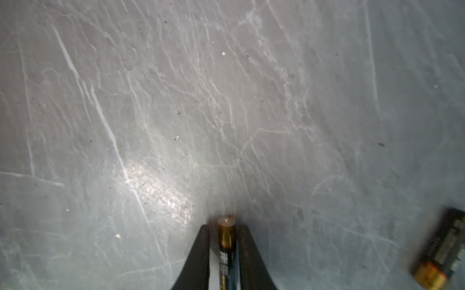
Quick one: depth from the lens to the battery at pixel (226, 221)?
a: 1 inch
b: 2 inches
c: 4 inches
c: 4 inches
